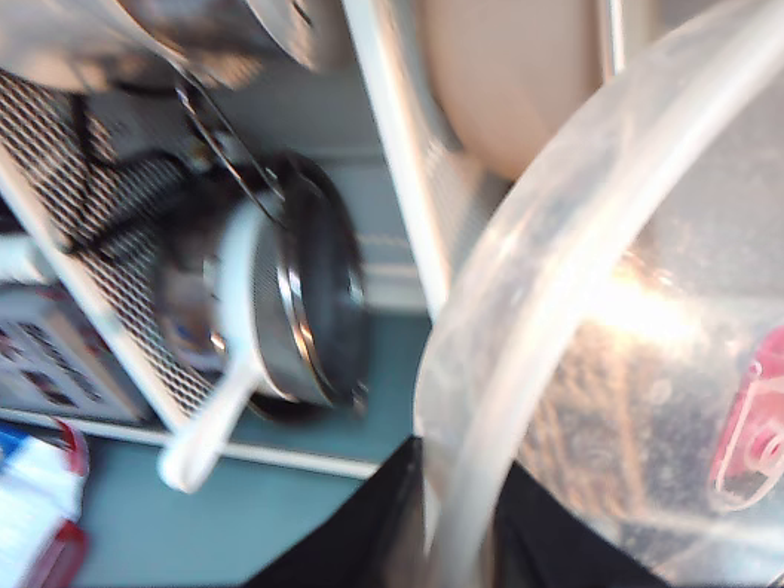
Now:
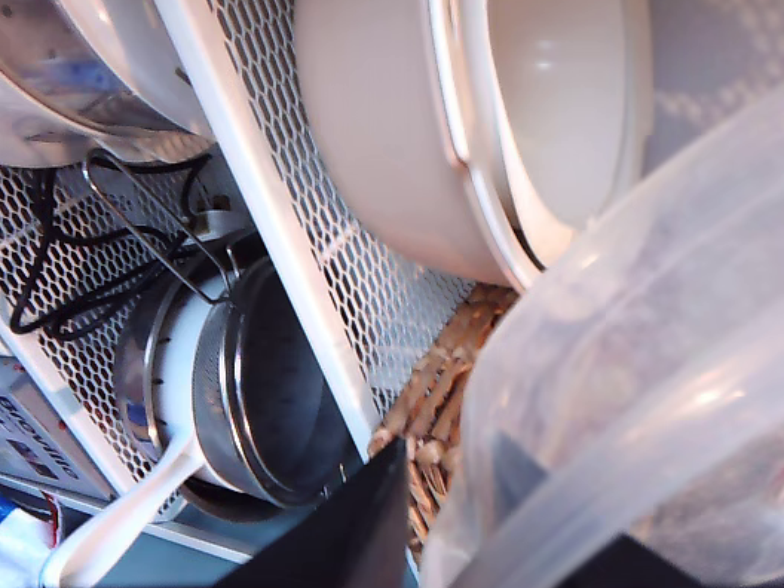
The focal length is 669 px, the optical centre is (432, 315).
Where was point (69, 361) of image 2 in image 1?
[109, 284]
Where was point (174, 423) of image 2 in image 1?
[233, 339]
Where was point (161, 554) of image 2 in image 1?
hidden
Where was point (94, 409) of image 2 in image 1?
[132, 330]
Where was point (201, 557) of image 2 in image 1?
[230, 467]
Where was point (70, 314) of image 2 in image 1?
[112, 236]
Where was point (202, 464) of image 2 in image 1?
[262, 377]
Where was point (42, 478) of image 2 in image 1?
[54, 407]
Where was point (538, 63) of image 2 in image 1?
hidden
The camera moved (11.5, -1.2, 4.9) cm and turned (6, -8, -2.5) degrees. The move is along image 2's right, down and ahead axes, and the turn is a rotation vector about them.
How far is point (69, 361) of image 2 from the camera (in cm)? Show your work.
Match in image 1: (109, 284)
Lens distortion: small
With the camera's turn undone = (109, 284) rotated by (-6, 8, 2.5) degrees = (218, 343)
Disparity in x = 218 - 69 = 149 px
Pixels from centre = 218 - 432 = -214 px
Depth = (focal length * move right - pixels from centre * move ahead) / disparity = (669 * 11.5 - (-214) * 4.9) / 149 = (7693.5 - (-1048.6)) / 149 = 8742.1 / 149 = 58.7 cm
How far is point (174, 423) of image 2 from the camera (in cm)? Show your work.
Match in image 1: (233, 339)
Lens distortion: small
With the camera's turn undone = (233, 339) rotated by (-6, 8, 2.5) degrees = (328, 401)
Disparity in x = 328 - 174 = 154 px
Pixels from centre = 328 - 432 = -104 px
Depth = (focal length * move right - pixels from centre * move ahead) / disparity = (669 * 11.5 - (-104) * 4.9) / 154 = (7693.5 - (-509.6)) / 154 = 8203.1 / 154 = 53.3 cm
